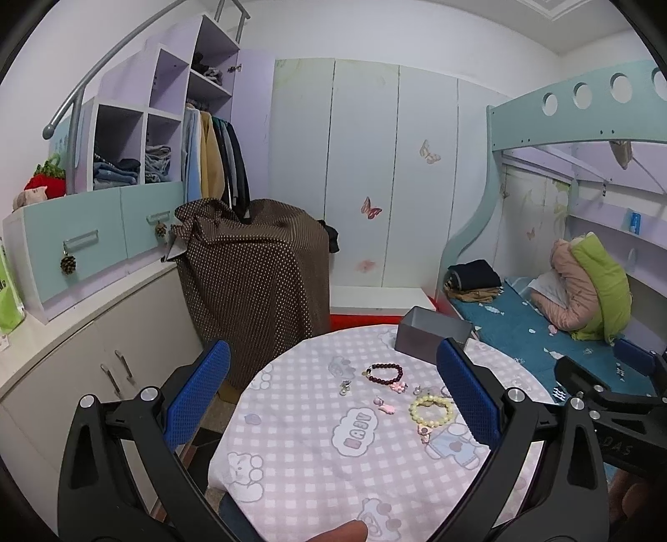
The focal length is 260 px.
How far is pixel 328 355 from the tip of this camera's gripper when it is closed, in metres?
0.387

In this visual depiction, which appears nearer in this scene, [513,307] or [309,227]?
[309,227]

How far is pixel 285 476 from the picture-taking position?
0.236 metres

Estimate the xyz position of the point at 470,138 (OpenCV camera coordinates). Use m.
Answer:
(0.865, -0.826, 1.308)

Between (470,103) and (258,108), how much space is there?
1337 mm

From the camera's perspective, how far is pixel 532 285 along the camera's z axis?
1237 mm

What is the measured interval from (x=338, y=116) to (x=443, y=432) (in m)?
1.542

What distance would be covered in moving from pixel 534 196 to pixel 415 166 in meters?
0.960

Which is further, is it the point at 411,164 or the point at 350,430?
the point at 411,164

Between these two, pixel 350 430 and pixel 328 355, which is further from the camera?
pixel 328 355

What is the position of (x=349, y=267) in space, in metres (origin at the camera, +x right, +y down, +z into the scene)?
(0.101, -0.002, 1.621)

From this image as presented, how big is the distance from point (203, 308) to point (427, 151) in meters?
1.458

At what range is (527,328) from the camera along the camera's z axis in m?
1.028

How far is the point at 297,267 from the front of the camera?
819 millimetres

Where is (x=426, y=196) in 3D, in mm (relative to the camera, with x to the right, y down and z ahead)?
(567, -441, 1453)

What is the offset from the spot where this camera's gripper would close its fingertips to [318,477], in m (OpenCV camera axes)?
(-0.019, 0.225, 0.109)

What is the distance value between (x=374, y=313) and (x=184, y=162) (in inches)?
47.22

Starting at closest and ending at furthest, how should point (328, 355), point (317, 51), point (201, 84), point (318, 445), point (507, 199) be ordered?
1. point (318, 445)
2. point (328, 355)
3. point (201, 84)
4. point (317, 51)
5. point (507, 199)

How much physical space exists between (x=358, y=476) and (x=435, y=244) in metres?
1.497

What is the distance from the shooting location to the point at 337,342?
0.534 meters

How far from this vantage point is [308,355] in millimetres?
489

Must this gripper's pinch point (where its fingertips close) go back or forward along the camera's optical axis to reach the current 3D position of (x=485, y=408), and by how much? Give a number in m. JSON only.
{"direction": "back", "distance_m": 0.067}

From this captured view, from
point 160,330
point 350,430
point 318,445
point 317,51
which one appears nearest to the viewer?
point 318,445

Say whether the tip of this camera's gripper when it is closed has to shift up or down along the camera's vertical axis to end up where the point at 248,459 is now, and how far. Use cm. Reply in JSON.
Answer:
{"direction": "down", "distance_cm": 21.7}

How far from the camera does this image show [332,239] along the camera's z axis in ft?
4.589

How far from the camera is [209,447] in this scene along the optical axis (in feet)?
2.628

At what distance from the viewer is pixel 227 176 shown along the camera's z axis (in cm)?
115.4
